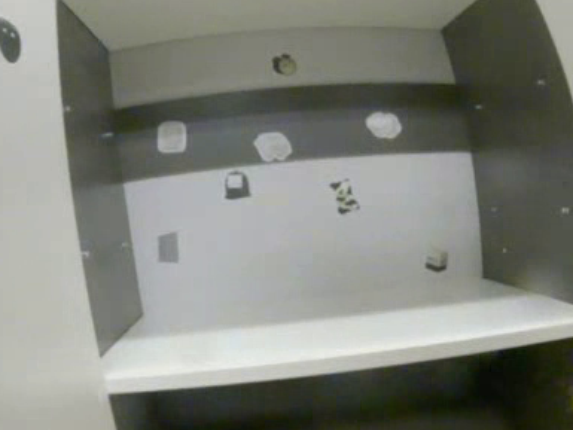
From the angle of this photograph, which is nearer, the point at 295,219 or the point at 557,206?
the point at 557,206

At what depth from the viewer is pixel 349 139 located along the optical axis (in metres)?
0.638

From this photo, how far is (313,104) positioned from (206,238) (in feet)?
0.824

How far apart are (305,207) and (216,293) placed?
177mm

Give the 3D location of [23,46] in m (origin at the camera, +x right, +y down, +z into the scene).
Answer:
(-0.173, -0.147, 0.281)

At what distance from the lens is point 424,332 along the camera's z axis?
39.2 centimetres

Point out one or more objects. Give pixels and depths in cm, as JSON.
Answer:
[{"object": "grey cabinet", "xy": [307, 342], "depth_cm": 39.4}]

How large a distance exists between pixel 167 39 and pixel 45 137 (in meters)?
0.374

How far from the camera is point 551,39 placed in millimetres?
403

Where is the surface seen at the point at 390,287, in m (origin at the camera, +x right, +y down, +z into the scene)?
(0.146, 0.110, 0.646)

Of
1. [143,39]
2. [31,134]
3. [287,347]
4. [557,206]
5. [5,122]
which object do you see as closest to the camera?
[5,122]

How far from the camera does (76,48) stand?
463 mm

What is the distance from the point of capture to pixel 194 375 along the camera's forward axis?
0.330 m

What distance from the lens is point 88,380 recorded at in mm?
310

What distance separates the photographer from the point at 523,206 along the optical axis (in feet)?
1.733

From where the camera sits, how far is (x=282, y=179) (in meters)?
0.629

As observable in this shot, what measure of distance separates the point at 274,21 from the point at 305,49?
62 mm

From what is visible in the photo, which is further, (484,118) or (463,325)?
(484,118)
